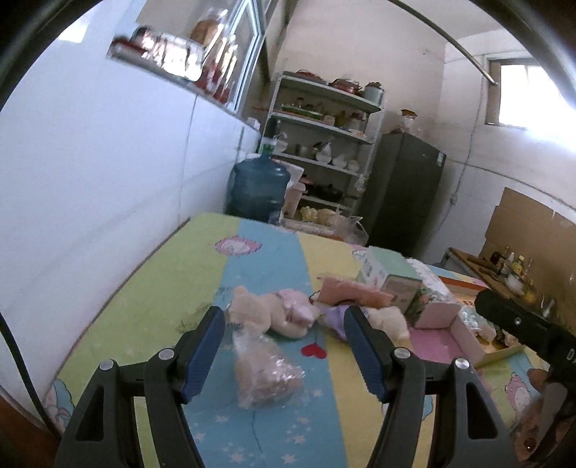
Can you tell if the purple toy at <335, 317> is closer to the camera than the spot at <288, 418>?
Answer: no
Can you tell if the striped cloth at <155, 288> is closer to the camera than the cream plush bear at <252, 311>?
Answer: no
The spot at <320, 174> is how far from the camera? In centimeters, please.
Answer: 214.5
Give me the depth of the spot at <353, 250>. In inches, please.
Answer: 19.4
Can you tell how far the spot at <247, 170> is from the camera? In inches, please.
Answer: 36.5
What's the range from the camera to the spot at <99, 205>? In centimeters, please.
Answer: 16.4
